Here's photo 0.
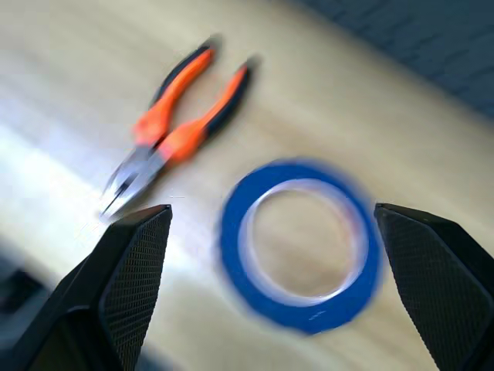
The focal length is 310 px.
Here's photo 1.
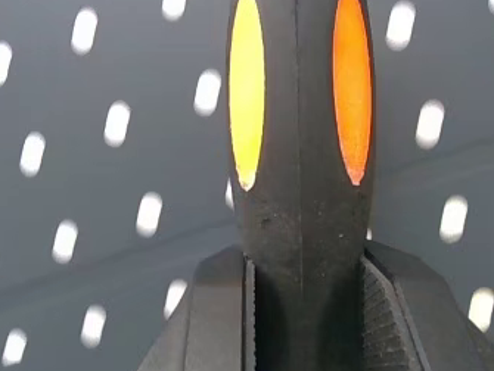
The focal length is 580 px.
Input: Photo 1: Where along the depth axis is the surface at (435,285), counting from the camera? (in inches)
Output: 3.0 inches
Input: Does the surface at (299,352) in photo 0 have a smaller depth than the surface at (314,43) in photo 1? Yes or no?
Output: No
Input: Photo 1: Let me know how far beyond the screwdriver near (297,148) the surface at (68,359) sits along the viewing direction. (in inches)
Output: 2.7 inches
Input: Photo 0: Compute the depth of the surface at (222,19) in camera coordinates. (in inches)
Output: 9.6 inches
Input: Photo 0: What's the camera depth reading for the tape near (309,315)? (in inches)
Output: 7.5 inches
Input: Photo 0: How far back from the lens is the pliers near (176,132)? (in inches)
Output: 7.9 inches
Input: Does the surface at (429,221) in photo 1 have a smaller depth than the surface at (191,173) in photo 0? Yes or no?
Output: Yes
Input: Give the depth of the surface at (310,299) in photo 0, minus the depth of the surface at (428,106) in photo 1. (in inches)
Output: 2.1 inches
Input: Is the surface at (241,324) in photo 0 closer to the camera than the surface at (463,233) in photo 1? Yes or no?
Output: No
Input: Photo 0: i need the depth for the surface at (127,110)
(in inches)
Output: 8.3 inches
